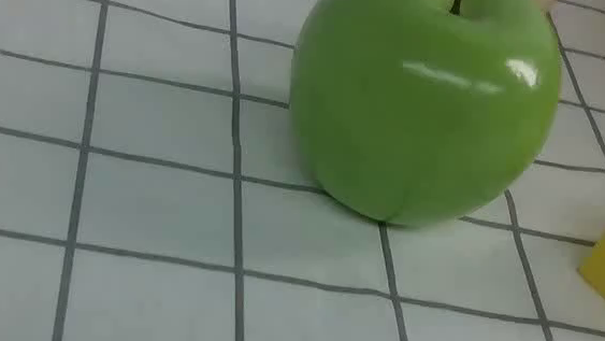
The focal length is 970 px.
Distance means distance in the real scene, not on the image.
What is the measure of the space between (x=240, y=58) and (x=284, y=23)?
35 millimetres

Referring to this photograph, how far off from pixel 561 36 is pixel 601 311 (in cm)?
16.5

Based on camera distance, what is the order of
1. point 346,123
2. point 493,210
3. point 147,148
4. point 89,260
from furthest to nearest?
point 493,210 > point 147,148 > point 346,123 > point 89,260

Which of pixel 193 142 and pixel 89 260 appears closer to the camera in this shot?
pixel 89 260

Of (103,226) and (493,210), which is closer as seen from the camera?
(103,226)

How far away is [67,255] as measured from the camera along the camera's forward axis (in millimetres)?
261

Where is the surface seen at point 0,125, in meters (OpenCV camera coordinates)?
(-0.091, -0.014, 0.290)

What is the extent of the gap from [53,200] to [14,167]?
0.02 metres

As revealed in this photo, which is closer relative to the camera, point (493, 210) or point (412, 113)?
point (412, 113)

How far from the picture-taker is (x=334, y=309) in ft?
0.91

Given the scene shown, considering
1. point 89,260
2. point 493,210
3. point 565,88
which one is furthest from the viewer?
point 565,88

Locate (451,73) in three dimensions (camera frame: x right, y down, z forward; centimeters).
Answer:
(4.0, -2.6, 26.9)

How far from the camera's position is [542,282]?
31.7 centimetres

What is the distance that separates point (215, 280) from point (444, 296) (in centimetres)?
7.2

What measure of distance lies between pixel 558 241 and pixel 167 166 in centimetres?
13.5

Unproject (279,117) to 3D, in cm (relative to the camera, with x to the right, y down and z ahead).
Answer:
(-0.8, -1.8, 33.7)

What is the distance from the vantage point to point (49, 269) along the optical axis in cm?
25.5

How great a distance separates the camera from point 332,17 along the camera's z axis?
284mm

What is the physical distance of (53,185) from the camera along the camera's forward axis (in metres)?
0.28

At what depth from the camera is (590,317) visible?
31.1 centimetres

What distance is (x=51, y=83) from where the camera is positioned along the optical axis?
1.024 feet

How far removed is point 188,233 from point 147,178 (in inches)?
0.97

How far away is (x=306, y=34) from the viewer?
296 millimetres
